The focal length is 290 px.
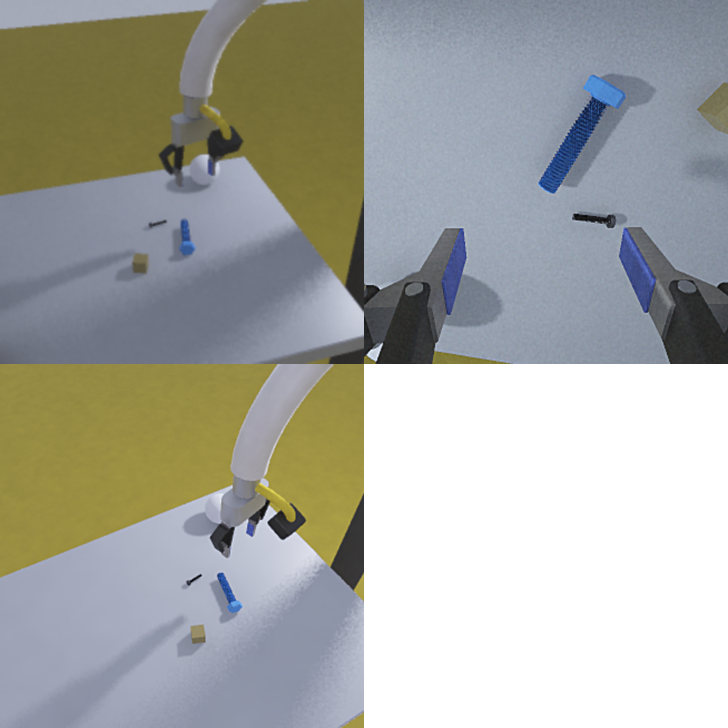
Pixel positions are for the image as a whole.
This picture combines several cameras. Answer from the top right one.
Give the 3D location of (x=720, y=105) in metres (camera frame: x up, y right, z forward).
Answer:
(0.051, 0.116, 0.203)

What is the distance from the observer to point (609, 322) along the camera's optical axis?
0.31m

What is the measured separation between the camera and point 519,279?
0.901ft

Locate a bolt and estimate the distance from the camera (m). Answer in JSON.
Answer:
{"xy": [581, 131], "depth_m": 0.203}

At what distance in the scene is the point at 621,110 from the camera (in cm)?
21.7

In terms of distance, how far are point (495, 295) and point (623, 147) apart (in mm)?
183

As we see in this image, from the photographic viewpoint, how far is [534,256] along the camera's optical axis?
26.5cm

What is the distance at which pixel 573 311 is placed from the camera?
297 mm

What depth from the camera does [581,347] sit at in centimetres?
32.1

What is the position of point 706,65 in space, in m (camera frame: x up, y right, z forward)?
(0.080, 0.110, 0.209)

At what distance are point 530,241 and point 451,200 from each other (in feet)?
0.25

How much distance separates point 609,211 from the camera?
0.25 metres

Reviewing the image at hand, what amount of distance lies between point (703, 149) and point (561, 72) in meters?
0.13

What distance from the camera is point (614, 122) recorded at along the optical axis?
0.22m
